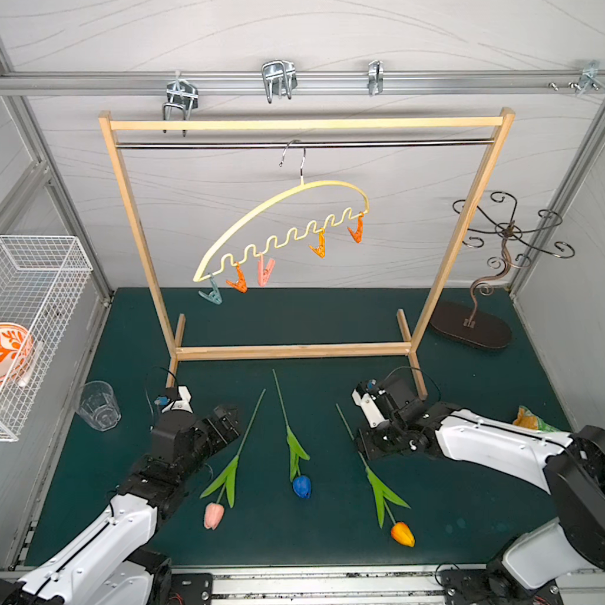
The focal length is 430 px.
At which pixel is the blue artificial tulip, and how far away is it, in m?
(302, 486), 0.853 m
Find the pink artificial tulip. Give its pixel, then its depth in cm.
(214, 513), 81.7 cm
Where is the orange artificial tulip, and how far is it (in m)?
(401, 534), 0.796 m
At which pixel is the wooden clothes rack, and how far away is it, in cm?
(179, 350), 106.1 cm
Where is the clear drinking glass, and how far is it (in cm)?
(98, 406), 98.1 cm
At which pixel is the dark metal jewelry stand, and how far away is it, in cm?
(456, 321), 114.5 cm
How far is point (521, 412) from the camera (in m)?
0.965
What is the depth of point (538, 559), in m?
0.589
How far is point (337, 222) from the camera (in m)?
0.866
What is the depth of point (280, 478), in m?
0.884
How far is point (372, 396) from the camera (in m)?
0.751
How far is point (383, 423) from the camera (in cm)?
79.1
